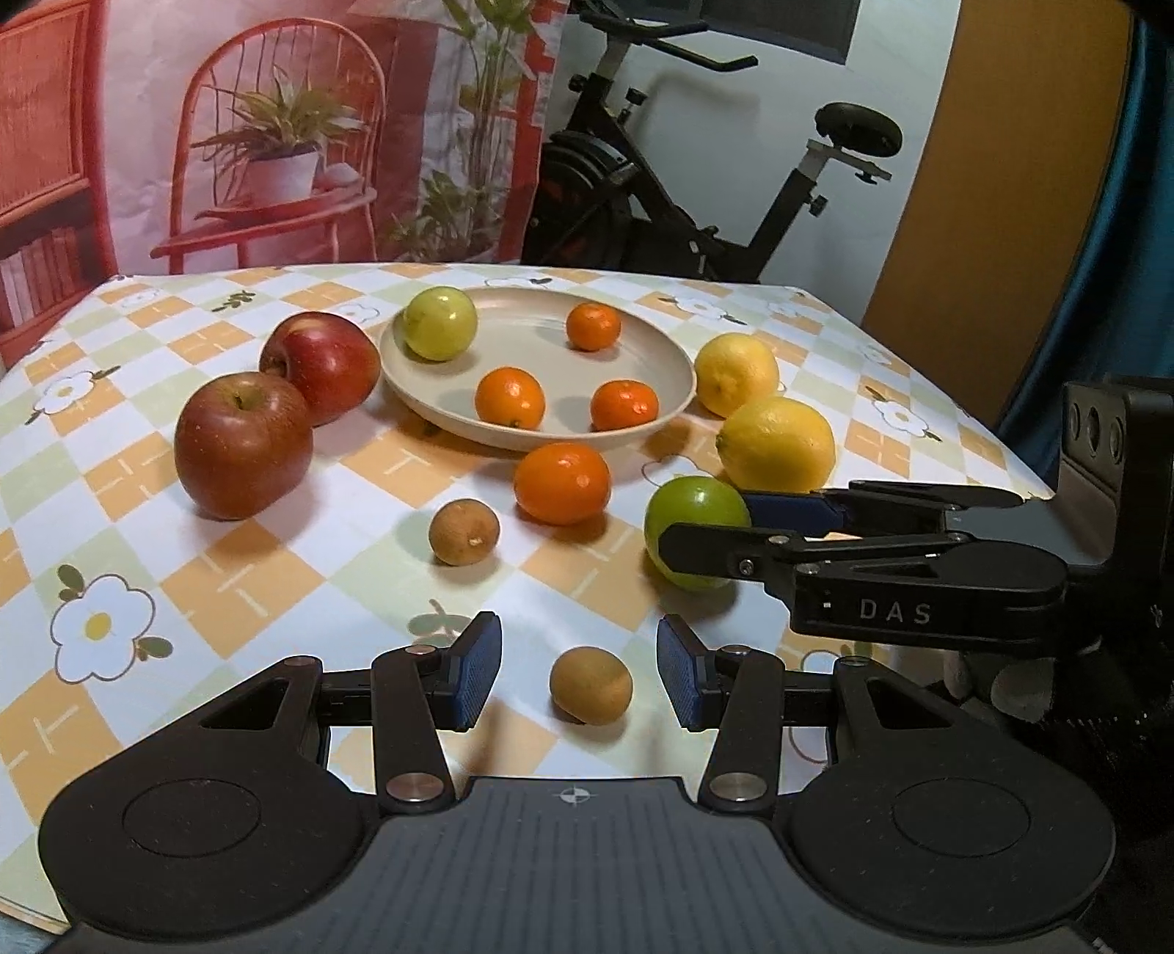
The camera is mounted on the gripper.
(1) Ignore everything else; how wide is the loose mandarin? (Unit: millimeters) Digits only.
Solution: 44
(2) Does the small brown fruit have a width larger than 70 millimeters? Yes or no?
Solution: no
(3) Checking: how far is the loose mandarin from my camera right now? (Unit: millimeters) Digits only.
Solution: 237
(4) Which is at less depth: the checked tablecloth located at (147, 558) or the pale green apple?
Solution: checked tablecloth
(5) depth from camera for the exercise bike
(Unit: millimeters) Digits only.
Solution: 1221
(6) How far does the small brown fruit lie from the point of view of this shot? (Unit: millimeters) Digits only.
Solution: 171
